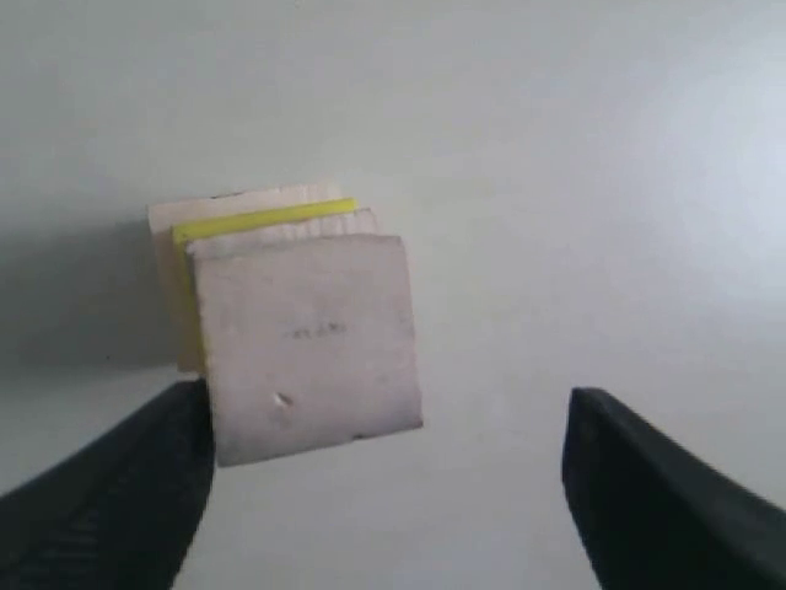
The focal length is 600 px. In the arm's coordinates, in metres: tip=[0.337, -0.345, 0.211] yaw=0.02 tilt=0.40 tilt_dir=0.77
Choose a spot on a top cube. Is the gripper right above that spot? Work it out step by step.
Top cube: at (310, 346)
Going straight down, the gripper lands at: (399, 428)
Error right in the image ≈ -0.018 m
Error up in the image ≈ 0.018 m
Image right, in the arm's axes = (cos(yaw), sin(yaw)) = (cos(0.02), sin(0.02)) = (1.000, 0.020)
Image up, in the arm's axes = (-sin(yaw), cos(yaw)) = (-0.020, 1.000)
Move = error right · image right + error up · image up = -0.018 · (1.000, 0.020) + 0.018 · (-0.020, 1.000) = (-0.018, 0.018) m
Target = tip + move = (0.337, -0.345) + (-0.018, 0.018) = (0.319, -0.327) m
Length of the move = √((-0.018)² + 0.018²) = 0.025 m
Lined up (within 0.02 m)? 0.025 ≥ 0.02, so no
